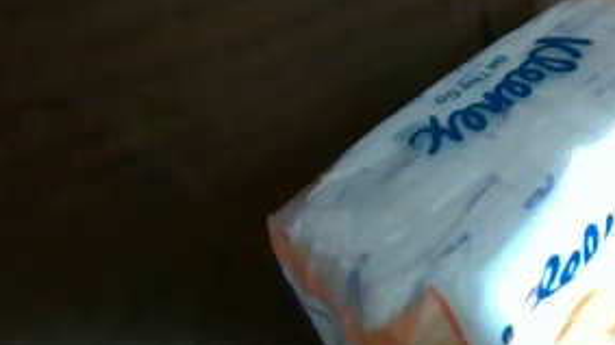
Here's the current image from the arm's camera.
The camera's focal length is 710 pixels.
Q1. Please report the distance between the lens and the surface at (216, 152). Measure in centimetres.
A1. Looks like 7.6 cm.

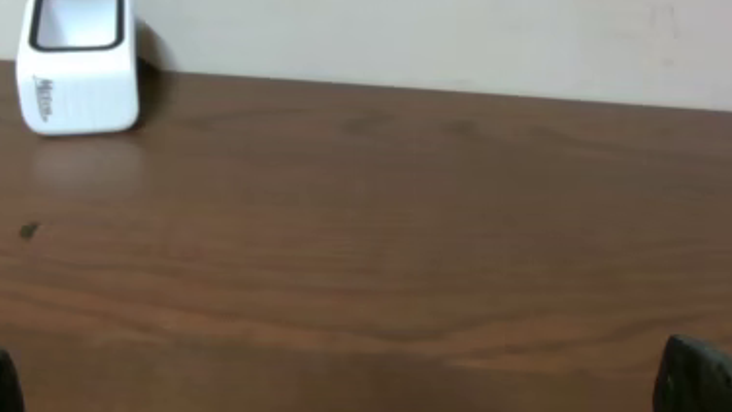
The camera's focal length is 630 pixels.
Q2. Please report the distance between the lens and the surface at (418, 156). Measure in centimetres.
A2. Looks like 49.8 cm.

